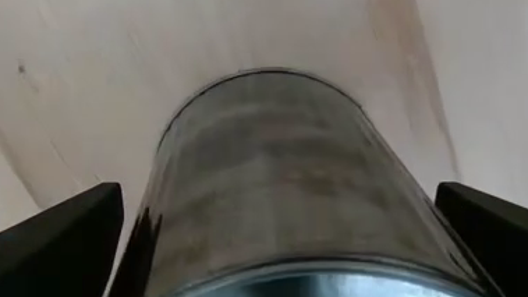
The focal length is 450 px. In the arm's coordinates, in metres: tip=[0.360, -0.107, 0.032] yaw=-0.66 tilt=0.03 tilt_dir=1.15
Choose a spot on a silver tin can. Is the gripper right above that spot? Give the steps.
Silver tin can: at (314, 279)
Where the gripper would land: (283, 206)
Offset right in the image: about 0.001 m
Offset up in the image: about 0.011 m (measured in the arm's xy plane; from this camera angle, the point appears below the landing spot)
Image right, in the arm's axes = (cos(yaw), sin(yaw)) = (cos(-0.66), sin(-0.66)) = (0.790, -0.613)
Image up, in the arm's axes = (-sin(yaw), cos(yaw)) = (0.613, 0.790)
Move = offset right * image right + offset up * image up = 0.001 * (0.790, -0.613) + 0.011 * (0.613, 0.790) = (0.008, 0.008) m
Goal = tip + move = (0.360, -0.107) + (0.008, 0.008) = (0.368, -0.099) m
Distance to move = sqrt(0.008^2 + 0.008^2) = 0.011 m
Lined up (within 0.02 m)? 0.011 < 0.02, so yes
